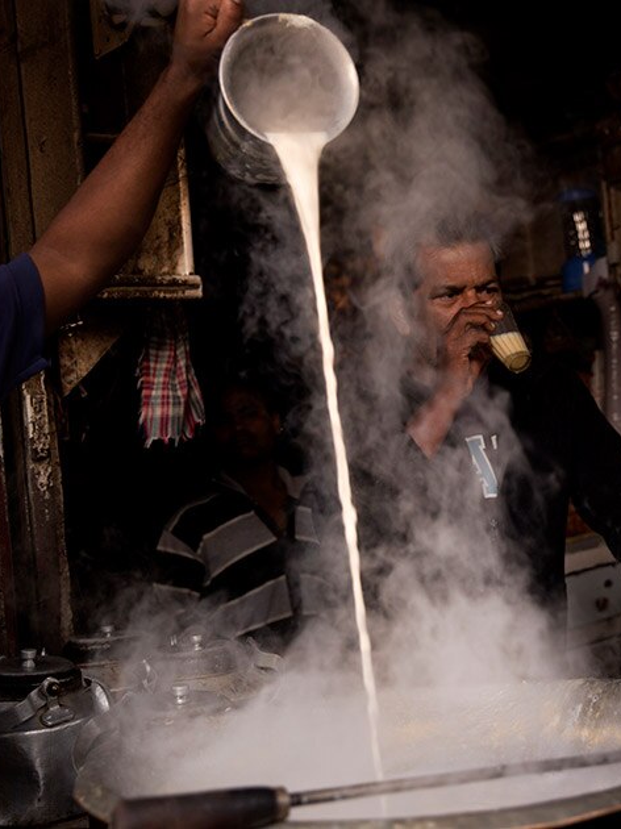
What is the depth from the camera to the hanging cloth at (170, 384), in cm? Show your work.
Edges: (159, 307), (174, 444)
Actual size across the view ≈ 38.8 cm
Size in the image = √((174 - 159)² + (444 - 307)²) = 138 px
Focal length ≈ 1010 px
Depth = focal length · actual size / size in the image = 1010 · 38.8 / 138 = 284.0 cm
